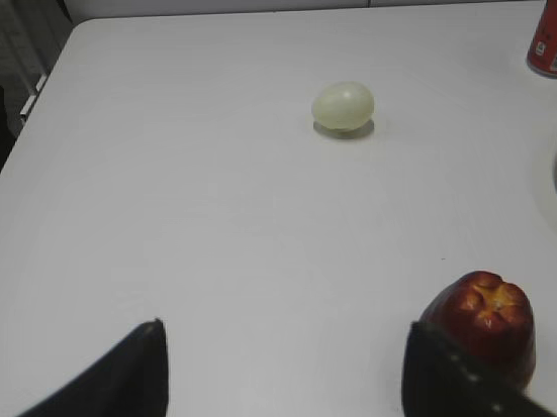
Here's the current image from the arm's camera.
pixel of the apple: <484, 321>
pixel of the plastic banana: Not in view
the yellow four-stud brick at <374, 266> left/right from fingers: No yellow four-stud brick visible
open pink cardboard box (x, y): No open pink cardboard box in this image
